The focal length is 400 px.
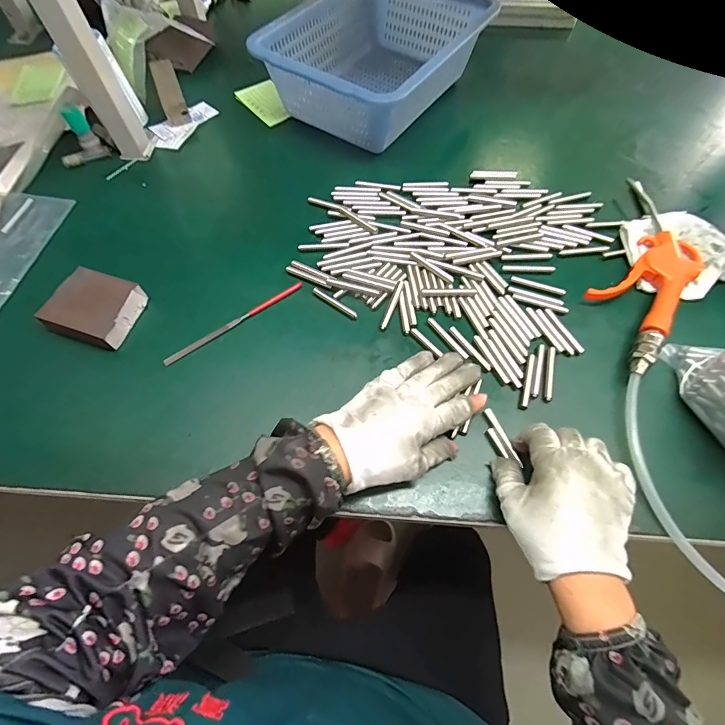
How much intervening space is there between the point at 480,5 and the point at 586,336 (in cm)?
51.0

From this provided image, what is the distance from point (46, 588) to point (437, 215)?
1.596 ft

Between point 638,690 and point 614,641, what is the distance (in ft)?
0.077

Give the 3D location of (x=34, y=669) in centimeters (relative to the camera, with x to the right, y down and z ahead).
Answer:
(-16.0, 15.1, 19.6)

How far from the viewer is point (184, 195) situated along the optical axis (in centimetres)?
54.7

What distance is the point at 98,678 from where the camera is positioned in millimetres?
213

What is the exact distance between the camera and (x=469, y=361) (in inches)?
15.00

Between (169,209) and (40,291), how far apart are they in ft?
0.593

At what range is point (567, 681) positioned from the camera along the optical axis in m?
0.243

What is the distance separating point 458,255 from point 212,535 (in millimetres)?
363

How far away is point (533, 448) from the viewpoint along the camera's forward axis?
12.08 inches

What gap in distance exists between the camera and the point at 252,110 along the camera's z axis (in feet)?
2.013

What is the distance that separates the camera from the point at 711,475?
343 millimetres

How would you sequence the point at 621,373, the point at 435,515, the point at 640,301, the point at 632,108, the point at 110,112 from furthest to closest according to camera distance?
the point at 632,108
the point at 110,112
the point at 640,301
the point at 621,373
the point at 435,515

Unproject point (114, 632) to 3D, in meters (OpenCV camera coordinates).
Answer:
(-0.146, 0.160, 0.236)

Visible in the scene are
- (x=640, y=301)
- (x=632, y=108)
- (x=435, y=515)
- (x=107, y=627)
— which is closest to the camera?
(x=107, y=627)

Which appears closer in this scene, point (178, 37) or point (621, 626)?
point (621, 626)

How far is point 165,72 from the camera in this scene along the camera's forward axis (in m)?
0.602

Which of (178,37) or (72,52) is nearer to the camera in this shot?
(72,52)

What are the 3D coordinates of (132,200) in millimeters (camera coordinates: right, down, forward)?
(-298, -209, 524)

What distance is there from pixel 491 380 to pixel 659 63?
0.776 metres

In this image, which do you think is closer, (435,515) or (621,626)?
(621,626)

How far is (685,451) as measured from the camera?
0.354m
